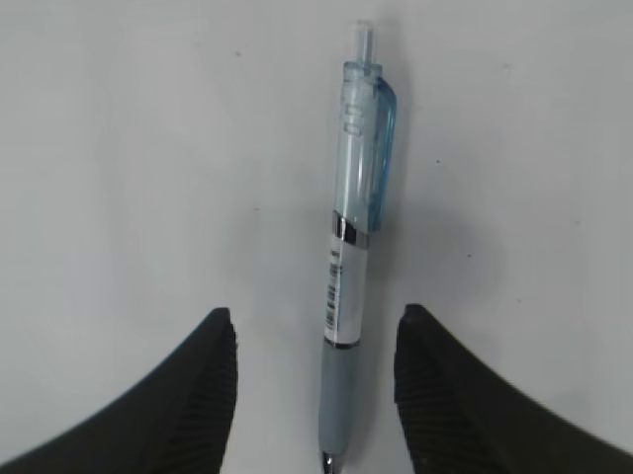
| 3D distance between point (375,228) and point (219,420) (millimetres) | 72 |
| point (569,144) z distance from camera (millimetres) | 140 |
| point (219,420) camera range (millimetres) | 100 |
| estimated depth of point (180,396) (millimetres) | 79 |
| range to point (297,302) (millimetres) | 160 |
| point (498,105) depth estimate (millimetres) | 139 |
